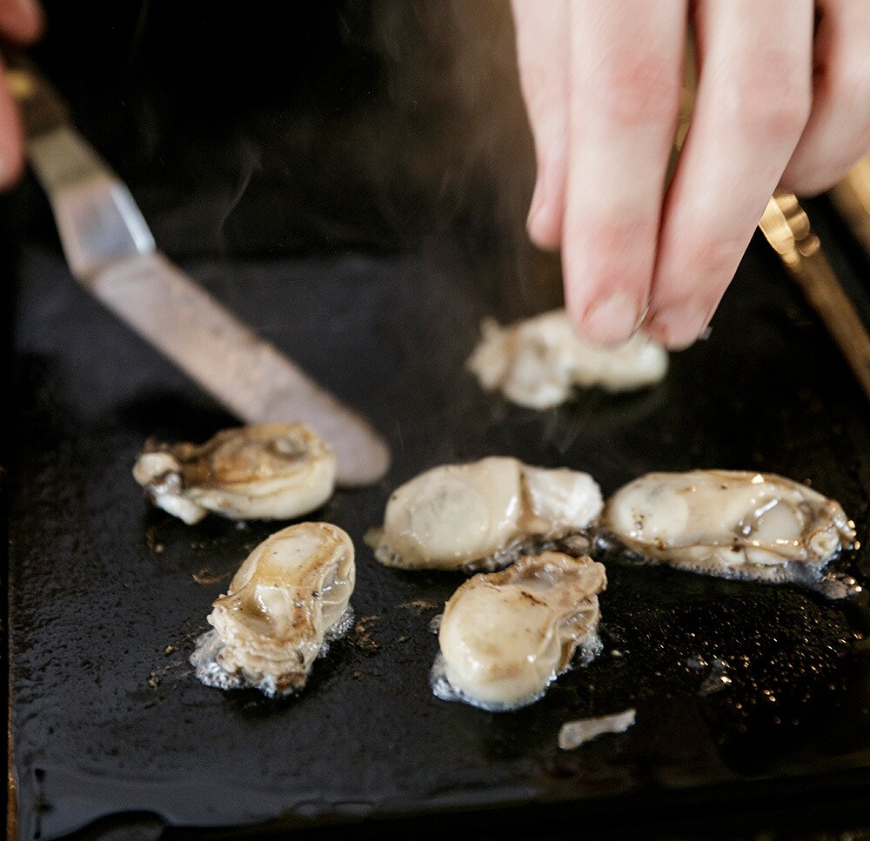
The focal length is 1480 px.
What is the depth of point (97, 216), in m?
0.381
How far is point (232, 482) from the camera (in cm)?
32.5
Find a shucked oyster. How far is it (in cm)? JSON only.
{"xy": [731, 524], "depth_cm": 31.5}
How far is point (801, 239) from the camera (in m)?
0.403
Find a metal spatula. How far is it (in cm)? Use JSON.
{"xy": [173, 295], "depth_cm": 38.8}
